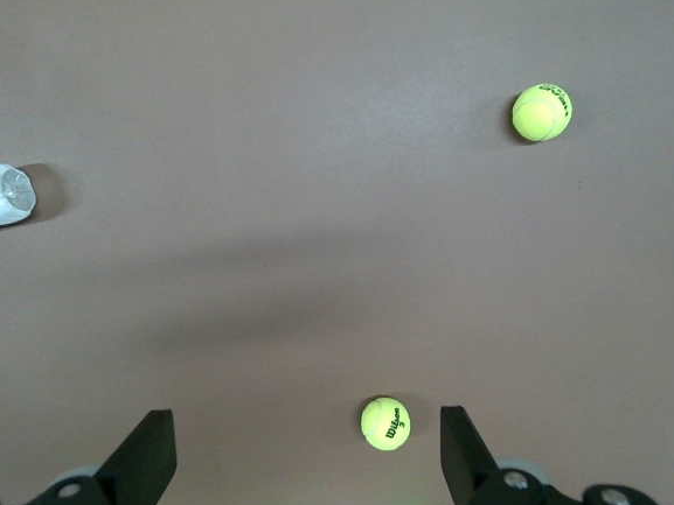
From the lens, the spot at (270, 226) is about 612 millimetres away.
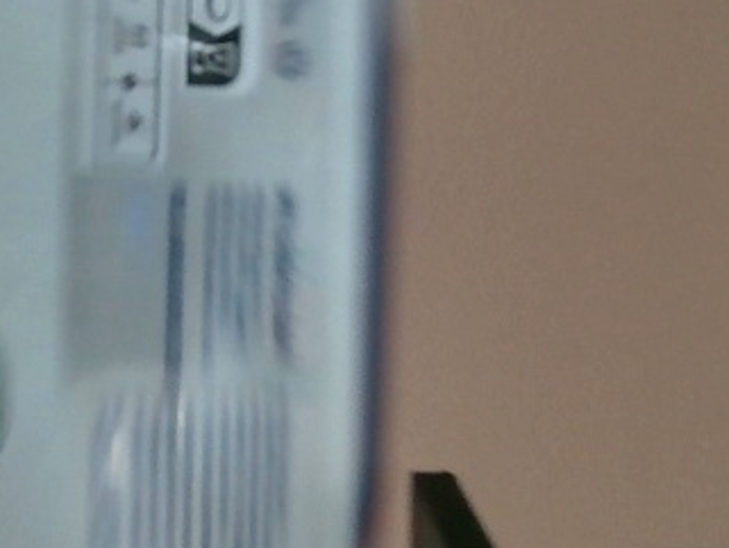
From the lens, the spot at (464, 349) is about 226 millimetres away.
